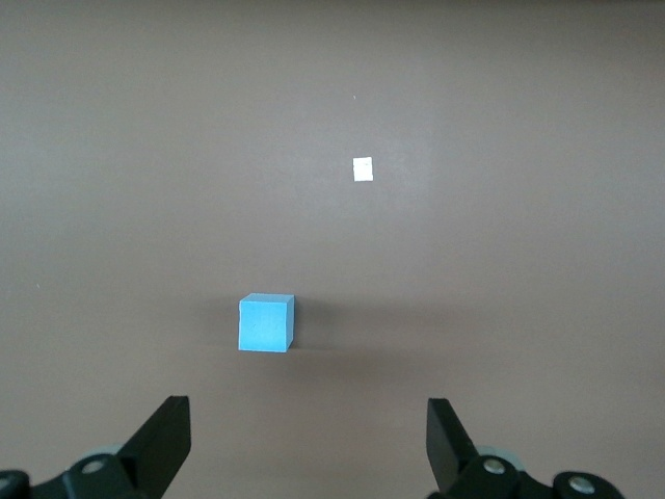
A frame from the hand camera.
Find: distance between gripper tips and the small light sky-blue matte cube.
approximately 328 mm
